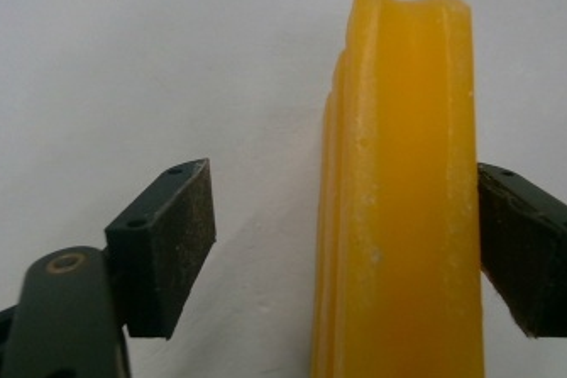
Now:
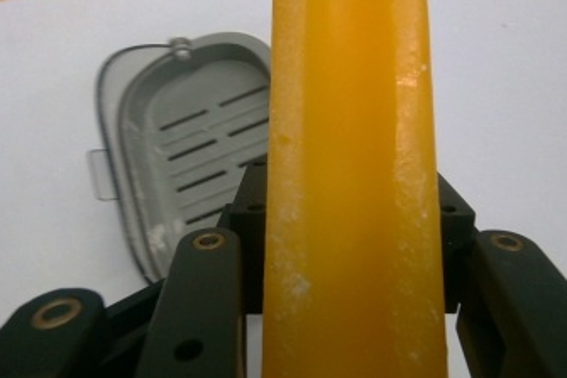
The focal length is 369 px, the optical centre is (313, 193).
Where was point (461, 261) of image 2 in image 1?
on the gripper
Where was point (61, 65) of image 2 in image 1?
out of view
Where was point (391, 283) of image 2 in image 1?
moved
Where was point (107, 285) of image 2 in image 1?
out of view
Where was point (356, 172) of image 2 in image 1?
moved
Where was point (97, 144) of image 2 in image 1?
out of view
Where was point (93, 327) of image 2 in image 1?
on the gripper
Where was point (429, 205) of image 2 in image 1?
moved
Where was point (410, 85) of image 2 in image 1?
moved
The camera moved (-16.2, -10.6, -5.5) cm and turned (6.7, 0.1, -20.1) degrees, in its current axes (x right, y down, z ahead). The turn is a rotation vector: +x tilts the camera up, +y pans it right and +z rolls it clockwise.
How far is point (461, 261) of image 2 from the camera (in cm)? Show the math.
Match in image 1: it moves with the camera, so can't triangulate
Depth ≈ 8.3 cm
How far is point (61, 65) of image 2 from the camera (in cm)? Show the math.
Match in image 1: out of view, so can't triangulate
Depth ≈ 20.7 cm
